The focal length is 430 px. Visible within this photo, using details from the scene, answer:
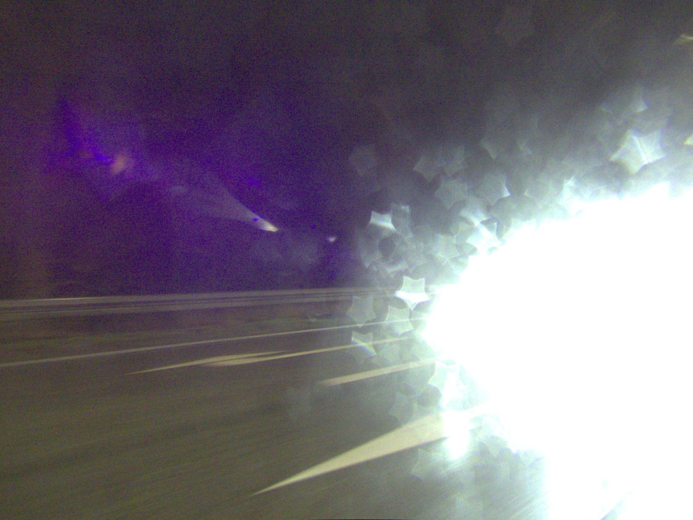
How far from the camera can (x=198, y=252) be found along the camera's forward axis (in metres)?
12.8

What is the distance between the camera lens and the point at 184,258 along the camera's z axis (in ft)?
47.5

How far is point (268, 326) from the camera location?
8.86 meters

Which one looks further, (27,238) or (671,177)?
(671,177)

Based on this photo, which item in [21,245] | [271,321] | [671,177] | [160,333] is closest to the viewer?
[160,333]

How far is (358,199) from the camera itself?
17290mm

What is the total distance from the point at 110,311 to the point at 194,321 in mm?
2027

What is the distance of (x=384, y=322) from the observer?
10489mm

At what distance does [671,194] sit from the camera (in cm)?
4301

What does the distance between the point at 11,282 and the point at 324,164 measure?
1027 centimetres

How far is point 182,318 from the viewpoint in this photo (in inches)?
353

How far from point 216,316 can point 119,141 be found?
4545 mm

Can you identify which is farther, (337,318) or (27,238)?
(27,238)

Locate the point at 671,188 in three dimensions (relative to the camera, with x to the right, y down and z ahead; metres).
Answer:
(33.67, -7.10, 43.24)

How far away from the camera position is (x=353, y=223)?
17571mm

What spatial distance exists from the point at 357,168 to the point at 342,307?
18.5 ft

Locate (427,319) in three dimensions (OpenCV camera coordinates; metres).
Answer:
(2.11, 1.48, 11.11)

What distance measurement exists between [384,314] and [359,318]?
111cm

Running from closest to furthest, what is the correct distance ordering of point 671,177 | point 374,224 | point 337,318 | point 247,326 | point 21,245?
point 247,326
point 337,318
point 21,245
point 374,224
point 671,177

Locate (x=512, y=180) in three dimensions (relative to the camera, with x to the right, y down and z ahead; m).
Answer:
(9.08, -4.18, 23.10)

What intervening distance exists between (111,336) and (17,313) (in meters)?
1.30

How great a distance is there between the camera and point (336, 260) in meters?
16.6

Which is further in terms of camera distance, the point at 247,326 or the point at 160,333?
the point at 247,326
